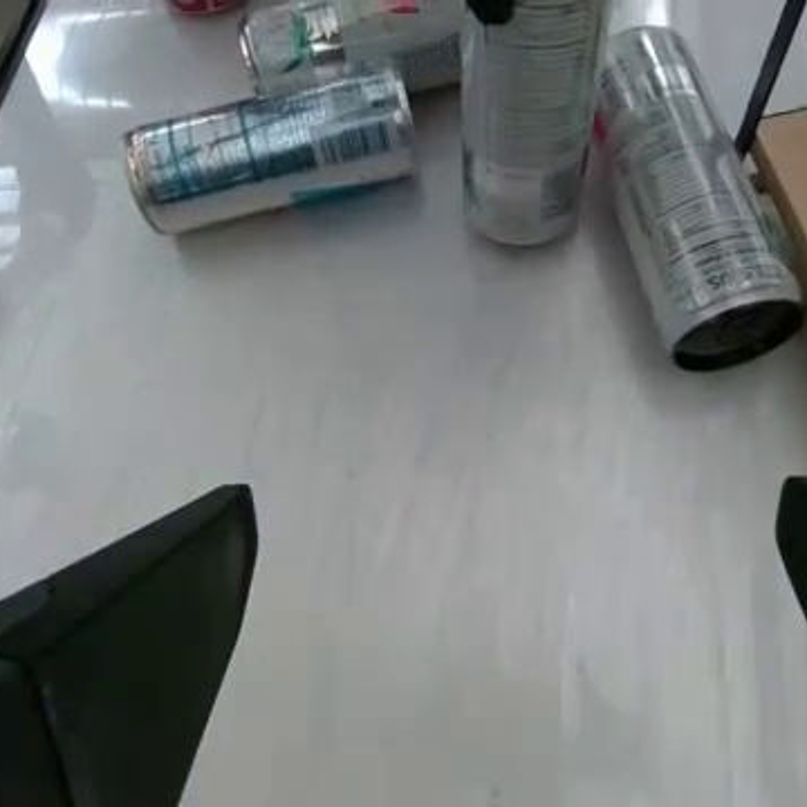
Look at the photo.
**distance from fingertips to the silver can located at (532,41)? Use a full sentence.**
From the end effector fingertips to the silver can located at (532,41) it is 0.215 m.

